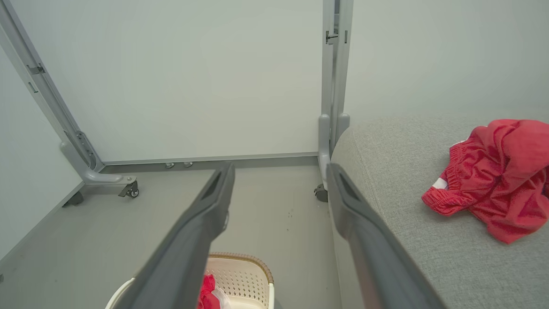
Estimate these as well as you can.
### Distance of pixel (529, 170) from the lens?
roughly 21.6 centimetres

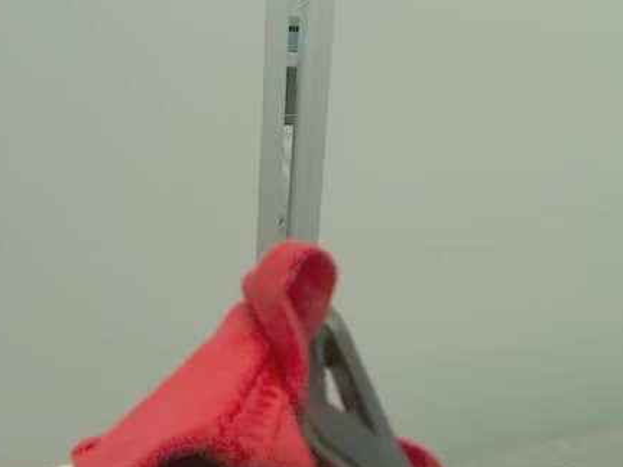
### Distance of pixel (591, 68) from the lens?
roughly 106.5 centimetres

